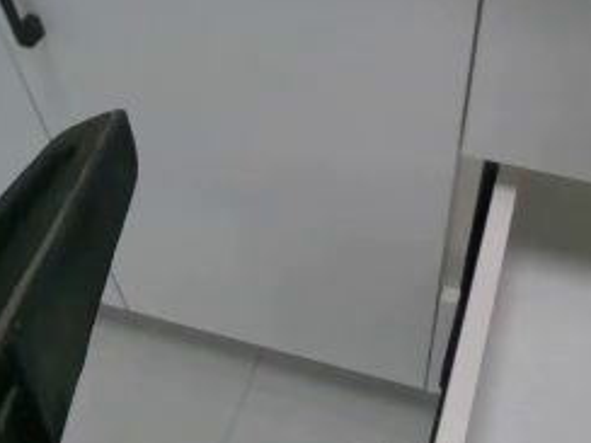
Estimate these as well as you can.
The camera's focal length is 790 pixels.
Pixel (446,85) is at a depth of 57 centimeters.
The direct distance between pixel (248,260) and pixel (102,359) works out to 39 centimeters.
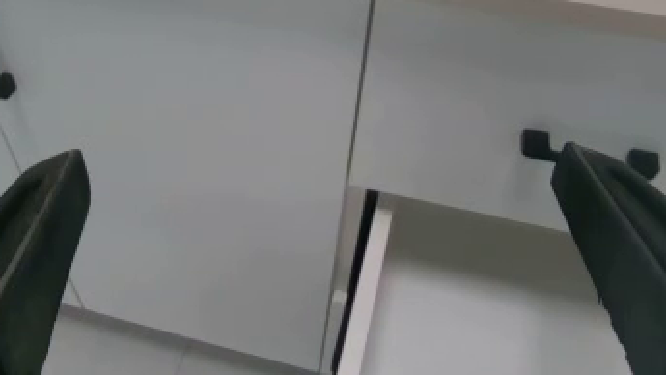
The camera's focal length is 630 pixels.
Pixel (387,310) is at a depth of 75 centimeters.
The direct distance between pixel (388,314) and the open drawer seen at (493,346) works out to 12 centimeters.
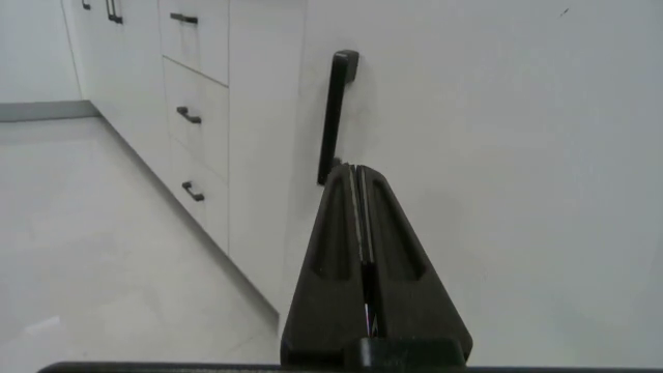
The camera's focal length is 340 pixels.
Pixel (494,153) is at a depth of 33 centimeters.
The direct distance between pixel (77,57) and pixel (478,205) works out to 213 centimeters.
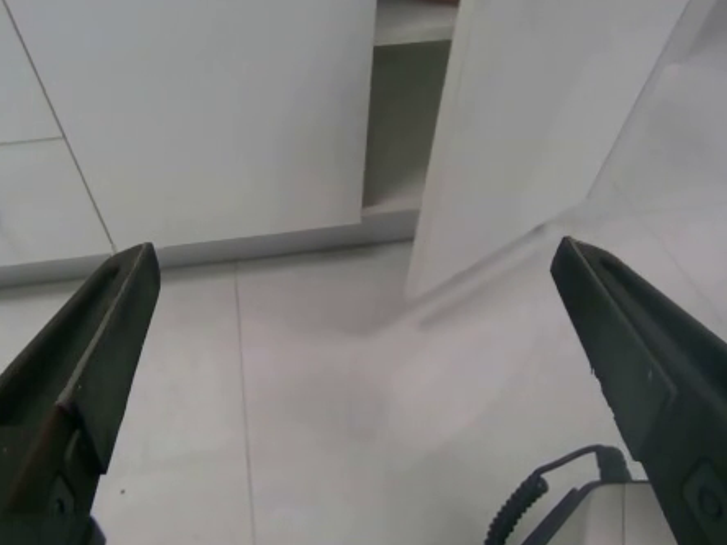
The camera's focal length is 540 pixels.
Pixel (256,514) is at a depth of 68 centimeters.
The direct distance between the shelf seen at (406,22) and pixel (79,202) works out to 50 centimeters.
